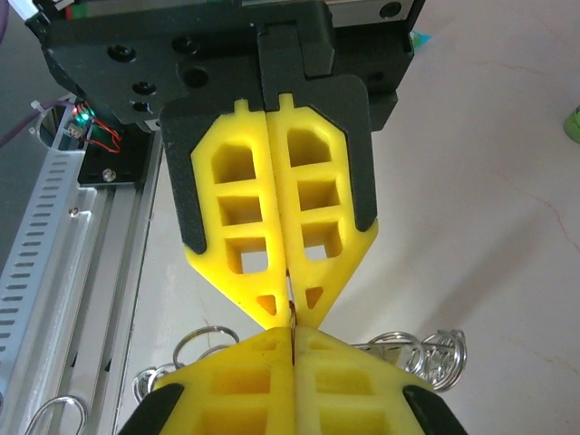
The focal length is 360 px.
Estimate depth: the spot at pixel (169, 39). Use centimetres. Leave out the unit.
Answer:
8.9
From the camera, how far is the spot at pixel (209, 101) in centimetres? Leave out the unit.
Answer:
9.1
Estimate how far from the lens the spot at pixel (343, 322) is. Use centimetres. Leave out the unit.
Answer:
30.7
From this vantage point, how far off is the spot at pixel (33, 354) in centimetres? Leave out the unit.
Answer:
29.6
how far away is the spot at pixel (33, 354) from the spot at pixel (521, 227)
Use centimetres. Leave out the unit.
Answer:
46.0
